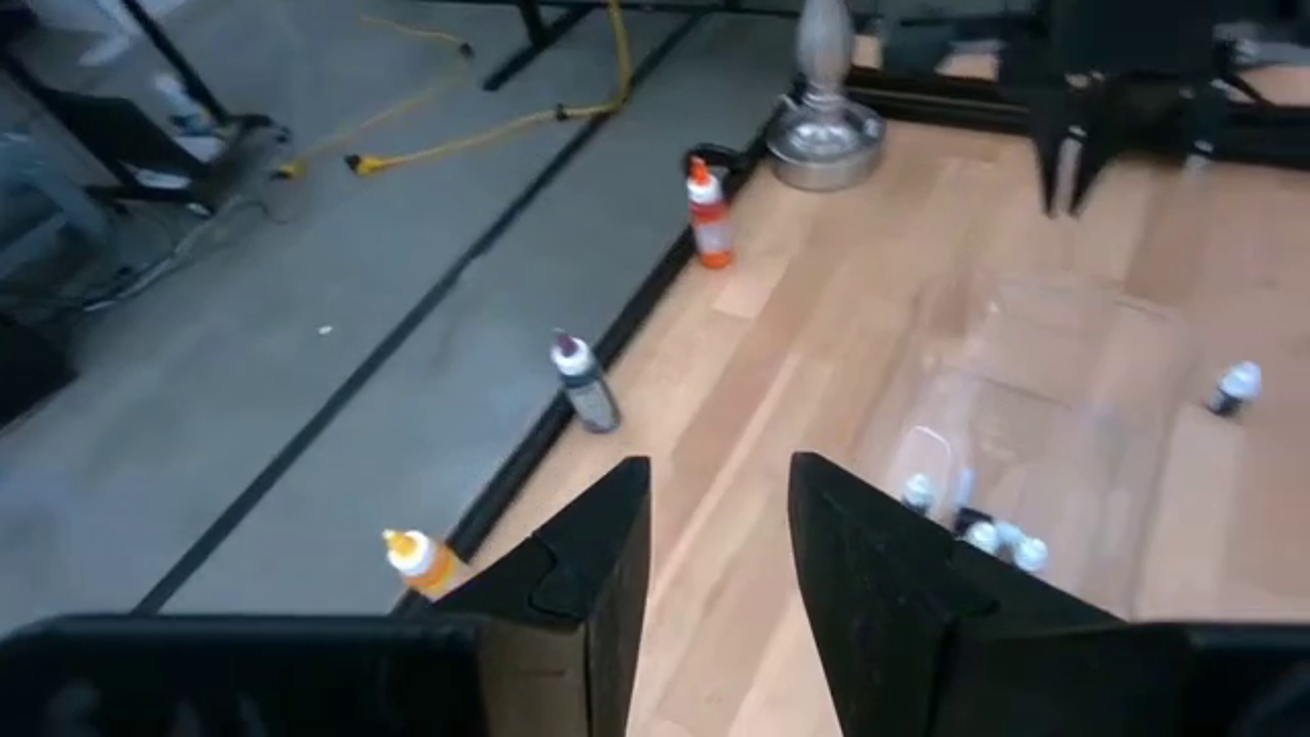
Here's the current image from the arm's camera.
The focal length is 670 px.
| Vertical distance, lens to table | 473 millimetres |
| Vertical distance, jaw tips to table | 375 millimetres |
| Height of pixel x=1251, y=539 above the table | 0 millimetres |
